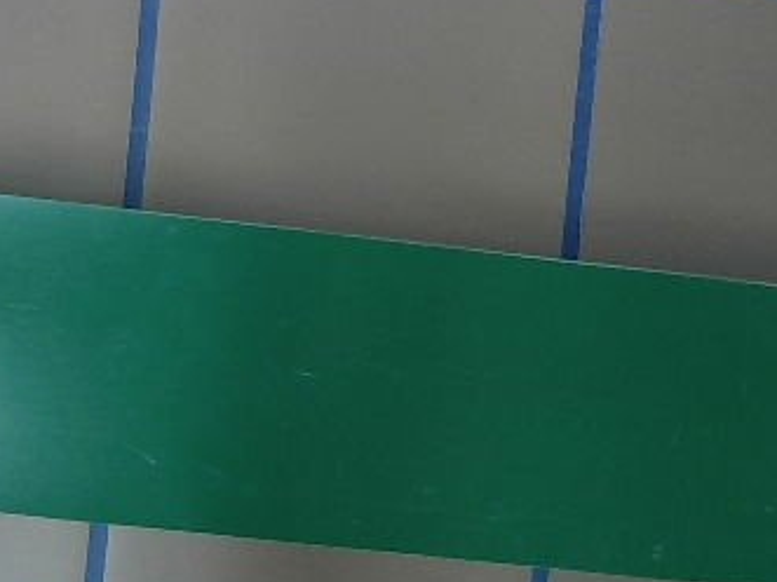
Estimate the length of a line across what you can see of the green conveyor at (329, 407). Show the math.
Physical size ≈ 14.6 cm
Endpoints: (312, 544), (350, 239)
Size in pixels = sqrt((350 - 312)^2 + (544 - 239)^2) = 307 px
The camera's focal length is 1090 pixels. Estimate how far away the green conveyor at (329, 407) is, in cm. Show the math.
Distance = focal length * physical size / size in pixels = 1090 * 14.6 / 307 = 51.8 cm
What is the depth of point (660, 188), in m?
0.603
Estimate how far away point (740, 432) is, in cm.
52.7
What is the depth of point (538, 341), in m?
0.523
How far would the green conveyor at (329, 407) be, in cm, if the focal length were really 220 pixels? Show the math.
Distance = focal length * physical size / size in pixels = 220 * 14.6 / 307 = 10.5 cm
